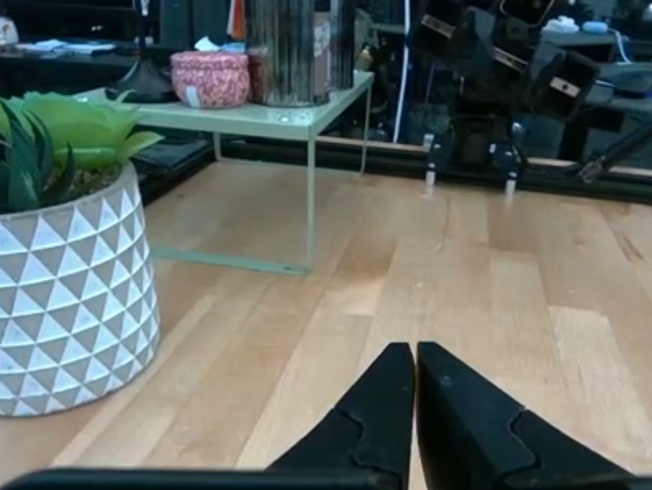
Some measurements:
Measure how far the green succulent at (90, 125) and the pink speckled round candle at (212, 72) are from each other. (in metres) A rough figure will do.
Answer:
0.16 m
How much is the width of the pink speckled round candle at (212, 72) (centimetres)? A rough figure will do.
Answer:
4 cm
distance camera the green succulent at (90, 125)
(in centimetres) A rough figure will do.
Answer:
27 cm
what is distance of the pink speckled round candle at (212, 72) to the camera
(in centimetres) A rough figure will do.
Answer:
42 cm
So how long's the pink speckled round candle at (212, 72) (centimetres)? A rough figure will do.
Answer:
6 cm
